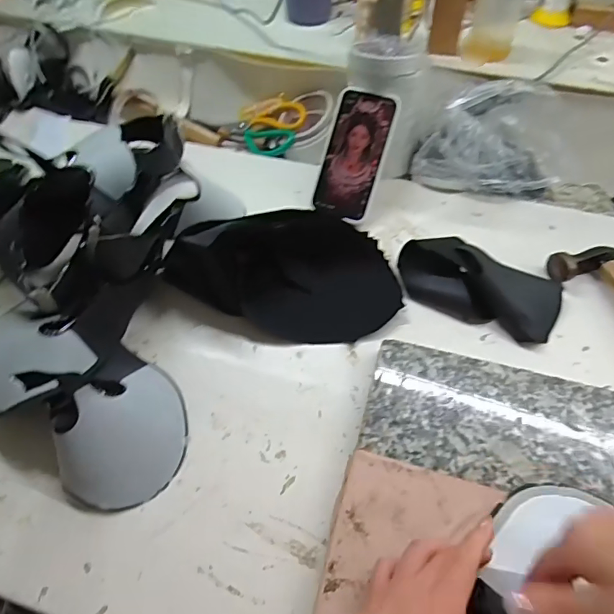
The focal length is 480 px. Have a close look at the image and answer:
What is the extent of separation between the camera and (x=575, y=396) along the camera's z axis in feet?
1.493

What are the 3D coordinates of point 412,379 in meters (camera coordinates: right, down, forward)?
(0.103, 0.071, 0.468)

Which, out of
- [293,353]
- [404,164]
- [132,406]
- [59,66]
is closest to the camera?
[132,406]

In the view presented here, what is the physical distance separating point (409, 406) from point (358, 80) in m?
0.425

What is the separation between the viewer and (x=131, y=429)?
0.440 metres

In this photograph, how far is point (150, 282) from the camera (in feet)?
1.882

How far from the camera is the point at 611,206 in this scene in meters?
0.684

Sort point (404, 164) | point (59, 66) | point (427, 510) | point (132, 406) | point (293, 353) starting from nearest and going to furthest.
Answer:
point (427, 510) → point (132, 406) → point (293, 353) → point (404, 164) → point (59, 66)

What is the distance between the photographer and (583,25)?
75.7 centimetres

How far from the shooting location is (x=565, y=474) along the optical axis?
41.0cm

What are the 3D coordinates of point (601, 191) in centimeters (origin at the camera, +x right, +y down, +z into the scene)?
(43.0, -16.8, 69.9)

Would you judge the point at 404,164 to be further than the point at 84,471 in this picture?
Yes

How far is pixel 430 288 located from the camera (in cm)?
55.0

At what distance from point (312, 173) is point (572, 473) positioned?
47.4cm

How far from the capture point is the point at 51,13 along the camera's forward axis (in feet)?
2.794

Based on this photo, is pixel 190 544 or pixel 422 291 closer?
pixel 190 544

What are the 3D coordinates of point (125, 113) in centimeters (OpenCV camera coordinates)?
(-31.2, -33.2, 82.2)

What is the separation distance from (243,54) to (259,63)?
0.127 ft

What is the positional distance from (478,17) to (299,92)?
28.0 centimetres

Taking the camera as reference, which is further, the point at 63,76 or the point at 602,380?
the point at 63,76

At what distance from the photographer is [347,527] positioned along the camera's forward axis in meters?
0.389

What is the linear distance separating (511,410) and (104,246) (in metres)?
0.425

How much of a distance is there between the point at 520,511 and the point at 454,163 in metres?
0.414
